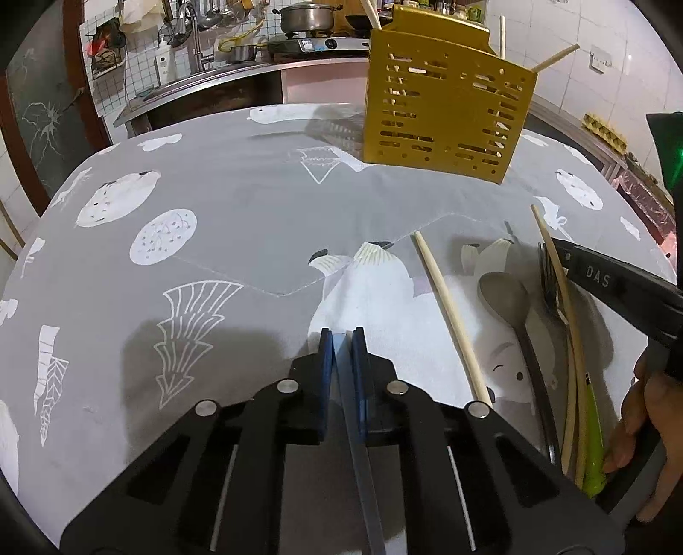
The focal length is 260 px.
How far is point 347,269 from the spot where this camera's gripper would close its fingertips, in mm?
45

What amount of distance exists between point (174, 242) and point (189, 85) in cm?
82.6

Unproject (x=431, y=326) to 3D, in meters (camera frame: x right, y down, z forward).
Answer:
(0.048, 0.029, 0.134)

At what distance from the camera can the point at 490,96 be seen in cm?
16.4

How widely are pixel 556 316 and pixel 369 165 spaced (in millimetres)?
199

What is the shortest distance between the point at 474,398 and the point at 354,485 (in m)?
0.071

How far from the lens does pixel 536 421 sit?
95 millimetres

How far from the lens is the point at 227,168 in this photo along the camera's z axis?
0.222 meters

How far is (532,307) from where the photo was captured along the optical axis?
0.139 m

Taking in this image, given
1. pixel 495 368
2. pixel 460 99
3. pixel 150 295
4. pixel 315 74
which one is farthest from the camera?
pixel 315 74

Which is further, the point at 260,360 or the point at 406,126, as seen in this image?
the point at 406,126

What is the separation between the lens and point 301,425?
6.1cm

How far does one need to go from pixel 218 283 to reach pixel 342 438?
0.110 m

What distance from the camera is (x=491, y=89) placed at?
0.519 ft

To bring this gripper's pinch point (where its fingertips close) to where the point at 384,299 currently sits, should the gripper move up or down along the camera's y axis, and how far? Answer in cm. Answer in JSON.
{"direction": "up", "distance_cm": 2.0}

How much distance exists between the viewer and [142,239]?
0.547ft

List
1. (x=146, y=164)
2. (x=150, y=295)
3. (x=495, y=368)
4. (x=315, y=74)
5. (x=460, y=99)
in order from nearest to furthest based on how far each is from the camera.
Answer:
(x=495, y=368)
(x=150, y=295)
(x=460, y=99)
(x=146, y=164)
(x=315, y=74)

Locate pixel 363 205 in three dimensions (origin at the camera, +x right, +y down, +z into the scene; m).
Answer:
(0.016, -0.049, 0.192)

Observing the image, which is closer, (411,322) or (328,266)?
(411,322)

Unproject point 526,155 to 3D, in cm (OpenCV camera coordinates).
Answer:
(26.6, -16.9, 28.4)

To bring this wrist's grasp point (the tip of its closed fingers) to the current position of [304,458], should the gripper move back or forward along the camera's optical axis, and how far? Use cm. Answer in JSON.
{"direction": "back", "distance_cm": 3.8}

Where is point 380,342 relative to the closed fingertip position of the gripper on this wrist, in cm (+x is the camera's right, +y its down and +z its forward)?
(2.0, 0.1, -0.2)

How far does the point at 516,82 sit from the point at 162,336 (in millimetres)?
325

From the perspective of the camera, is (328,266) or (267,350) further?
(328,266)

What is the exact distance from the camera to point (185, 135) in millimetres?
285

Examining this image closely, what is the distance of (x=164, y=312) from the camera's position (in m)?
0.132

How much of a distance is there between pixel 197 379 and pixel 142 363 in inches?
1.55
